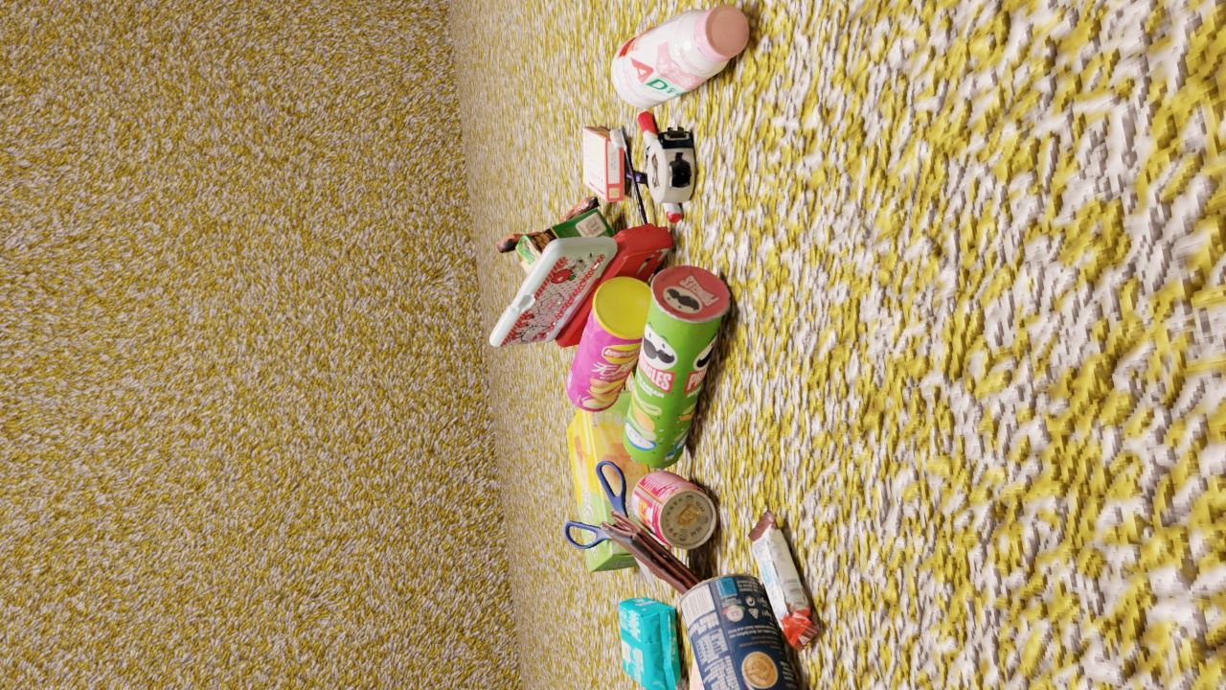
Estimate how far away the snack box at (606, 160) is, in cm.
112.2
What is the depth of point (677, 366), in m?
0.830
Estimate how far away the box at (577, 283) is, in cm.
95.7
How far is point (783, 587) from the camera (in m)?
0.689
